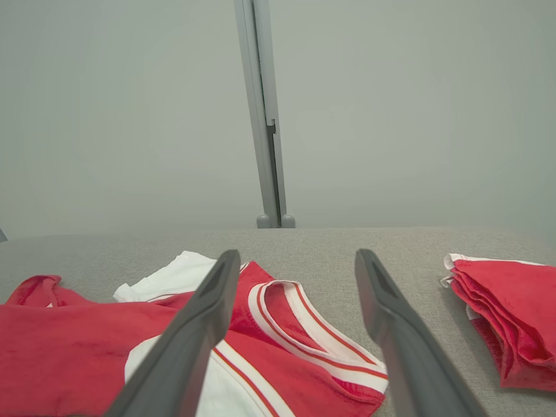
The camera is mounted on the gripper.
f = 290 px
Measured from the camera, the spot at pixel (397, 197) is 0.76m away.
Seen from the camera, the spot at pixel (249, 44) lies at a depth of 0.67m.
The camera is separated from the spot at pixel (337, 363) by 0.22m.
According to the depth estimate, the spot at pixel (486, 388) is 0.21m from the camera.
